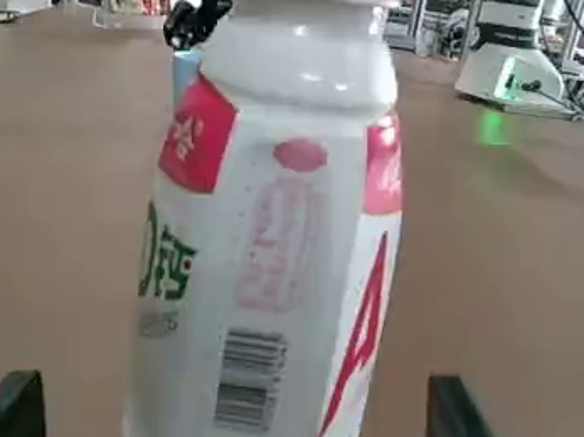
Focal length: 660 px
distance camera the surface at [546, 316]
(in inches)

Approximately 16.7 inches

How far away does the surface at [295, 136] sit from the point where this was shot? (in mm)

Approximately 133 millimetres

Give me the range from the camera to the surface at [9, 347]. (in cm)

Approximately 30.1 centimetres

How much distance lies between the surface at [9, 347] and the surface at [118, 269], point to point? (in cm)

Approximately 9.7 centimetres

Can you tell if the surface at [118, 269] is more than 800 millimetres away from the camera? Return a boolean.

False

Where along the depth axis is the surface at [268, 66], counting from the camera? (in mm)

Approximately 131 millimetres

